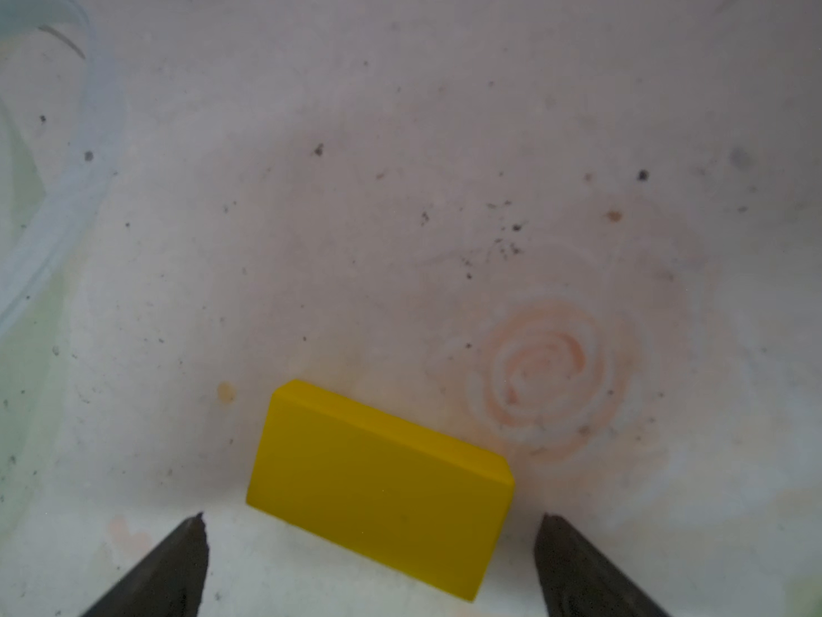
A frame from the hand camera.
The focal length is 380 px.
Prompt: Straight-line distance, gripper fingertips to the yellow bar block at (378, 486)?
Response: 0.015m

